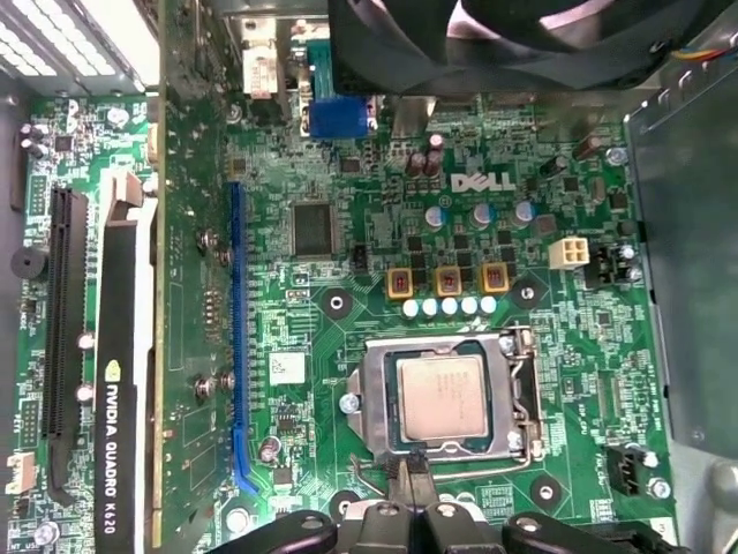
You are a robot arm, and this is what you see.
[request] I want the one farther from the camera, the black graphics card or the cpu.
A. the cpu
B. the black graphics card
[reply] A
[request] Could you tell me the width of the cpu?
A. 1.2 in
B. 10.5 in
C. 5.1 in
D. 2.5 in
[reply] A
[request] Report the point-to-point distance between the cpu at column 441, row 396 and the black graphics card at column 121, row 369.
A. 2.5 in
B. 1.5 in
C. 4.3 in
[reply] C
